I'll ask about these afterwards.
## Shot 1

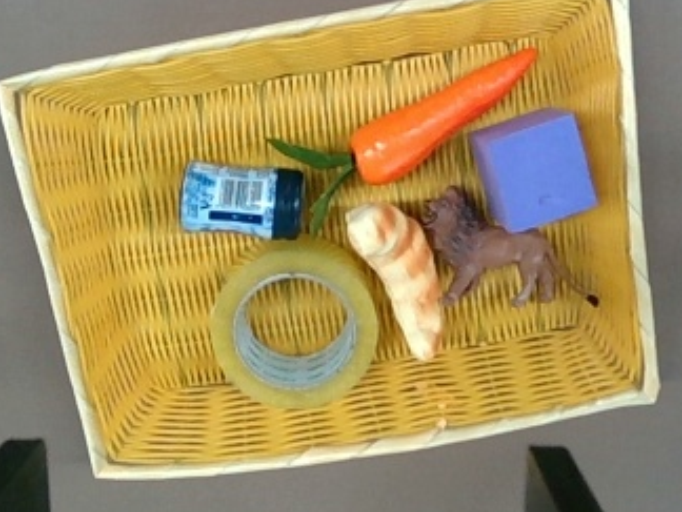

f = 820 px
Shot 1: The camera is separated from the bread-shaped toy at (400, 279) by 54.3 cm.
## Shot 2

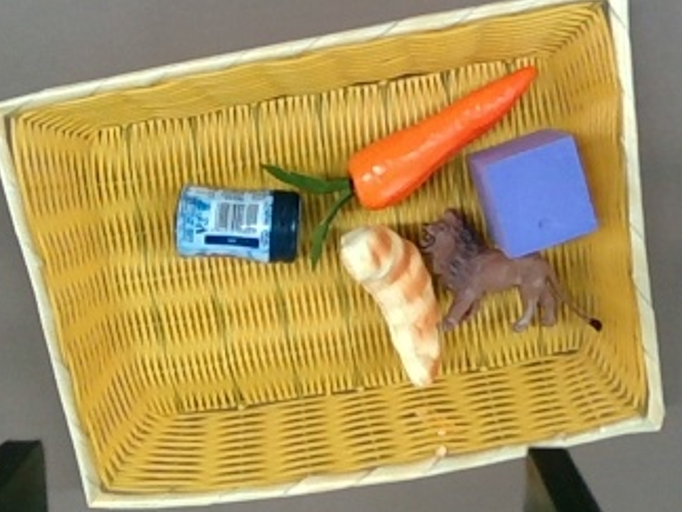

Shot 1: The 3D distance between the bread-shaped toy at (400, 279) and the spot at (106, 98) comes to 22.9 cm.
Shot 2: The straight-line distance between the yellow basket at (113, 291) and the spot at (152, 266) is 3.4 cm.
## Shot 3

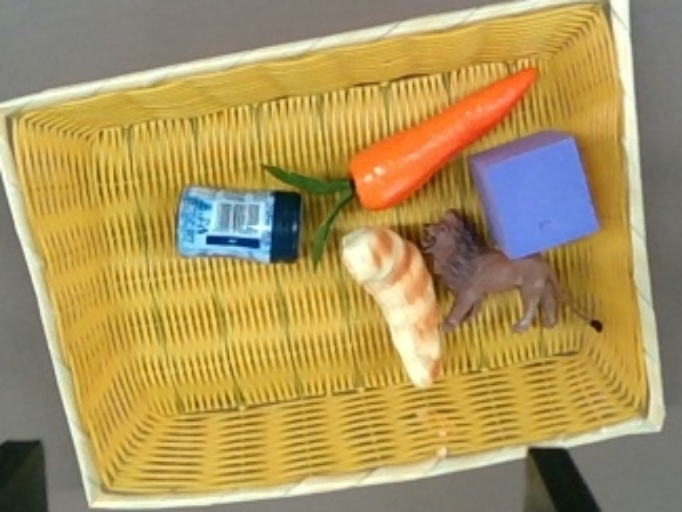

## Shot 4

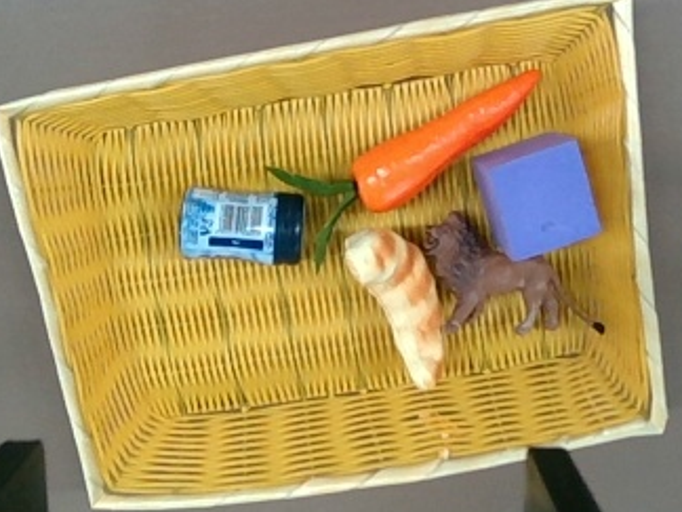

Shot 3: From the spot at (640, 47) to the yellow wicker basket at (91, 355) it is 42.6 cm.
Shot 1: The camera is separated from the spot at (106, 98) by 53.4 cm.
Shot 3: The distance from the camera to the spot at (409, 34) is 46.5 cm.
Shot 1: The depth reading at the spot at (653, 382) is 55.5 cm.
